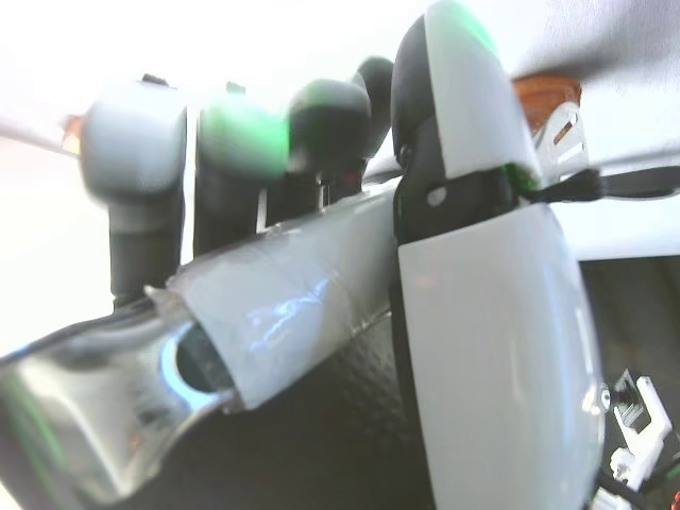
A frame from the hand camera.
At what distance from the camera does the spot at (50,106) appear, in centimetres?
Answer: 20 cm.
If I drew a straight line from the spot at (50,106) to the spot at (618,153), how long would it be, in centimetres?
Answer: 37 cm.
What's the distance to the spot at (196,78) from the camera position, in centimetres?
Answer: 18 cm.
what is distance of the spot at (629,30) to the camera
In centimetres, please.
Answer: 13 cm.
